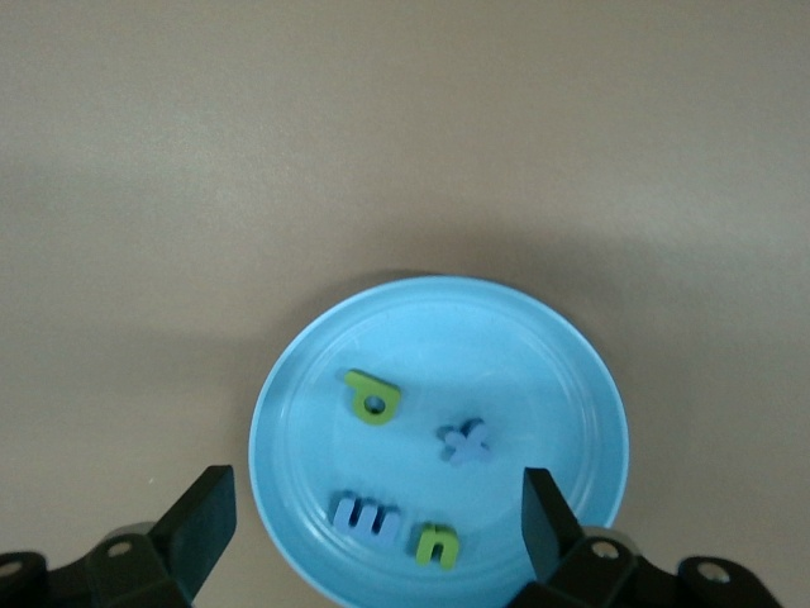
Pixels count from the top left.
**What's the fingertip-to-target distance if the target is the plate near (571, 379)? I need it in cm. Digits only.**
14.3

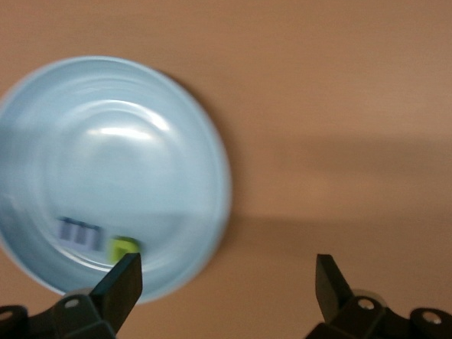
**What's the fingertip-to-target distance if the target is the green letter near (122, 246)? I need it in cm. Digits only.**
13.2

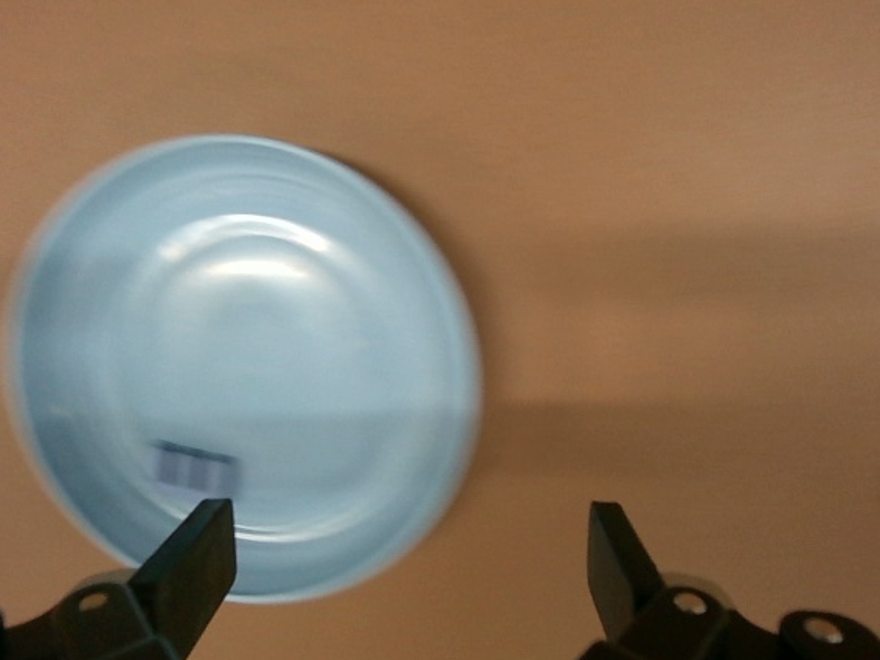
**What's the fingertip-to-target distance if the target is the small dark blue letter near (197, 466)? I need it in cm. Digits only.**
15.1

